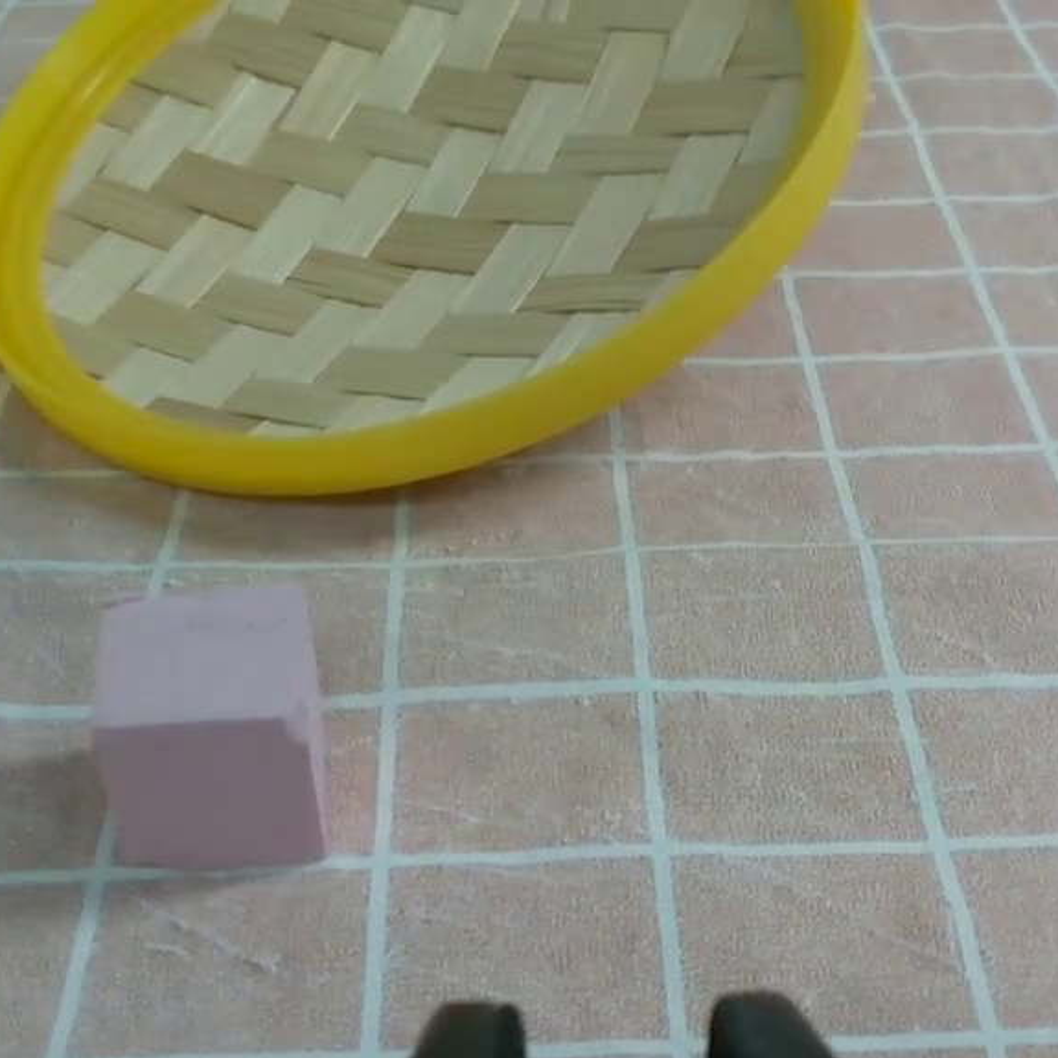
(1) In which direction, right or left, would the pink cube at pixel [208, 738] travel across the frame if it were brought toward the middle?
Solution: right
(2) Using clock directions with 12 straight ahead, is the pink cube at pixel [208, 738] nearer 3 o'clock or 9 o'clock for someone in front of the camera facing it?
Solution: 3 o'clock
